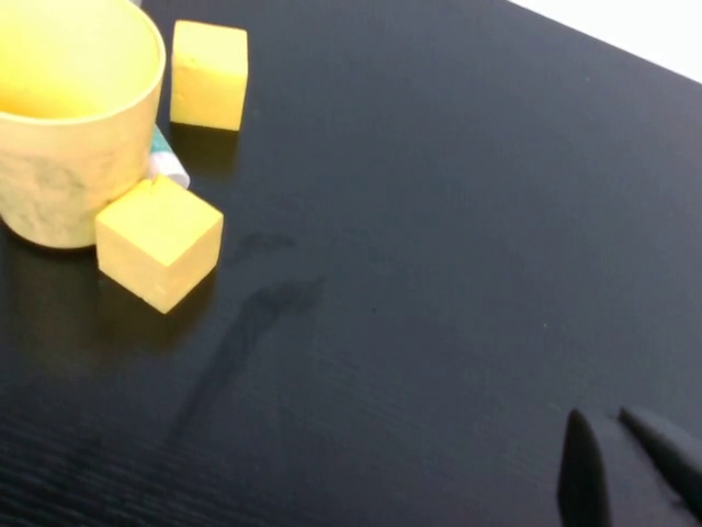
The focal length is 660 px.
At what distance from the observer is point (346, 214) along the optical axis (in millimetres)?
340

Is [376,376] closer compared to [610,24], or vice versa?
[376,376]

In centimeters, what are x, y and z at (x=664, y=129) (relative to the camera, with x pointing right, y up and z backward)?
(22.8, 10.1, -47.4)

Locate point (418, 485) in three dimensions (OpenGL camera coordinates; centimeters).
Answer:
(3.0, -8.5, -26.2)

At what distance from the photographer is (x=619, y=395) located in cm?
31.8

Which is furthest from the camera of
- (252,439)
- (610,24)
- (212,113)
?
(610,24)

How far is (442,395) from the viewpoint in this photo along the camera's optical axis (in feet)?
0.951

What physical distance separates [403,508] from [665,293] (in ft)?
0.689

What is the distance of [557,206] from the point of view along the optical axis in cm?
39.2

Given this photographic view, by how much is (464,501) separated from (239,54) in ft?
0.774

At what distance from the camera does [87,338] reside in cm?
26.0

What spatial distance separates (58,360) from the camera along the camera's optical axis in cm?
25.2

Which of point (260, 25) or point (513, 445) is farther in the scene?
point (260, 25)

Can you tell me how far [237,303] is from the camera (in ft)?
0.949

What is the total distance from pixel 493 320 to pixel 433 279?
3.5cm

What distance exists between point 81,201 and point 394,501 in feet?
0.549

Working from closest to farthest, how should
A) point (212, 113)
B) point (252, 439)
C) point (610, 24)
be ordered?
1. point (252, 439)
2. point (212, 113)
3. point (610, 24)

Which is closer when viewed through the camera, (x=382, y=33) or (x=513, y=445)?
(x=513, y=445)

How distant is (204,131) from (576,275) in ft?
0.701

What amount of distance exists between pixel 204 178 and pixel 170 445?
14.1 cm

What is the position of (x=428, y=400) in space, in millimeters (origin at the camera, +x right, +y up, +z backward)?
(37, -56, -287)

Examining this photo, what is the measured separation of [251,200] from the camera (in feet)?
1.081

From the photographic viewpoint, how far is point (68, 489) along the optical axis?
0.742 feet
